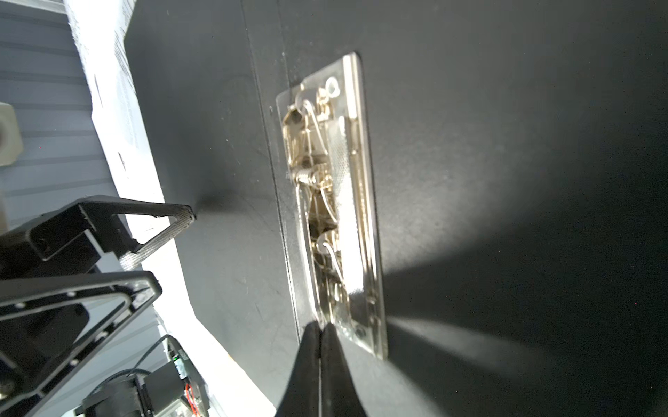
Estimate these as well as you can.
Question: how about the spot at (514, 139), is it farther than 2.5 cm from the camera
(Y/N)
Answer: Y

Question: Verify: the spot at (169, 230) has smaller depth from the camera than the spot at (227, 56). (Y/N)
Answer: N

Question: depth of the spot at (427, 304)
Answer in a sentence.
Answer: It's 7.1 cm away.

